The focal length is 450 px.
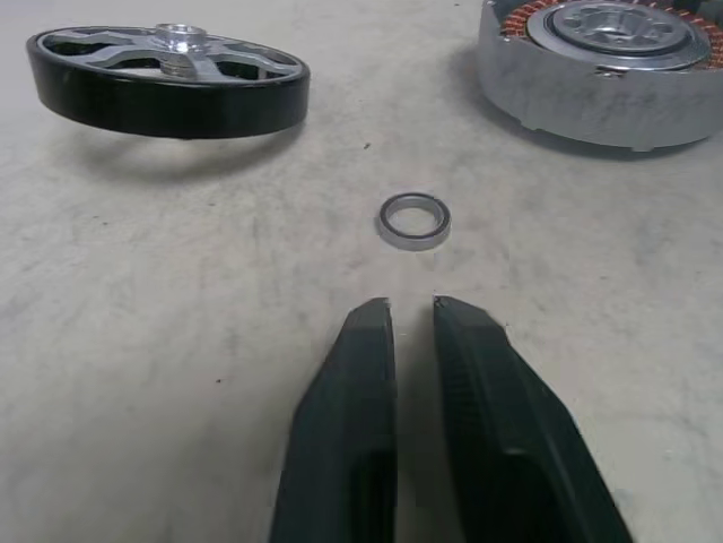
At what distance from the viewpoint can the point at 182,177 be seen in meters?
0.145

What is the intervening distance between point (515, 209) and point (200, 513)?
0.365 ft

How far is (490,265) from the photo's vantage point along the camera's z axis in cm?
12.0

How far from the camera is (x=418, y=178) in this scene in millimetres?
145

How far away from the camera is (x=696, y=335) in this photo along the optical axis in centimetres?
10.4

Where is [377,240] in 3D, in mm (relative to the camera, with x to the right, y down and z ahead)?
(4, -10, 126)

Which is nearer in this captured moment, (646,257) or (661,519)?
(661,519)

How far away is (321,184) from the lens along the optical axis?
5.62 inches

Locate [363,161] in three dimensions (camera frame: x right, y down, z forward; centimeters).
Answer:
(0.0, -3.8, 15.1)

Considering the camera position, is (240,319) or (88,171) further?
(88,171)

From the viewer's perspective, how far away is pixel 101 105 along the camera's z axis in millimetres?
115

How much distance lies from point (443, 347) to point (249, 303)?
0.164 ft

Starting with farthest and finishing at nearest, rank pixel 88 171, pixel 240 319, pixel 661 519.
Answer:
pixel 88 171 > pixel 240 319 > pixel 661 519

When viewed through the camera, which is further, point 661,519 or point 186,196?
point 186,196

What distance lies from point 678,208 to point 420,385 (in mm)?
101

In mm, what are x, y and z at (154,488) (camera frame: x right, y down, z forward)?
(-38, 39, 82)

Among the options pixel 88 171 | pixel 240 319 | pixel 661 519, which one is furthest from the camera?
pixel 88 171

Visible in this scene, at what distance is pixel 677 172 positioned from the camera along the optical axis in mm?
146

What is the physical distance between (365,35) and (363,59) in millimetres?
27

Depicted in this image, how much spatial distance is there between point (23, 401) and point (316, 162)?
103mm

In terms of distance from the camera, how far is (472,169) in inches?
5.83

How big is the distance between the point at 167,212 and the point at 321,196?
0.151 ft

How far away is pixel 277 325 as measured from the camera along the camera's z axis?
10.7 centimetres
